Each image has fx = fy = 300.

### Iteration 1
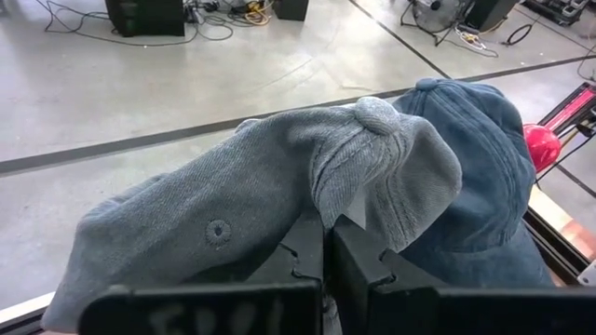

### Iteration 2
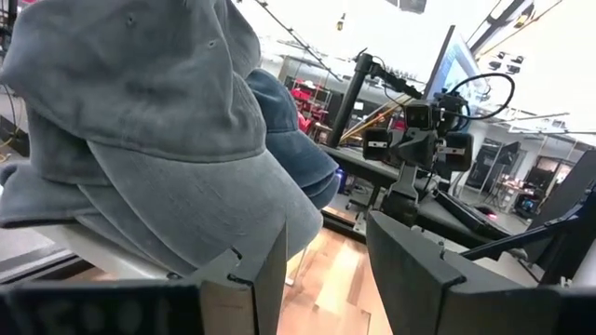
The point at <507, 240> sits 0.61 meters from the camera.
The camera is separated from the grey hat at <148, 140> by 0.19 meters.
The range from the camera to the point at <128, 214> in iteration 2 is 0.19 meters.
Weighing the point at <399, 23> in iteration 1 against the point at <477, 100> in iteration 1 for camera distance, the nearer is the point at <477, 100> in iteration 1.
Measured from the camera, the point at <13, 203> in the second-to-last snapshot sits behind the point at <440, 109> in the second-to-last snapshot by 1.05 meters.
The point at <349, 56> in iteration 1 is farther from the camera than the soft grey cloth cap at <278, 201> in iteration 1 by 2.75 meters.
